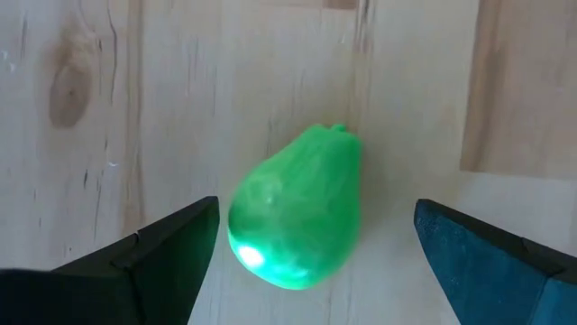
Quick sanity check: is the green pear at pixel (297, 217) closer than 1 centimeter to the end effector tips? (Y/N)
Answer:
N
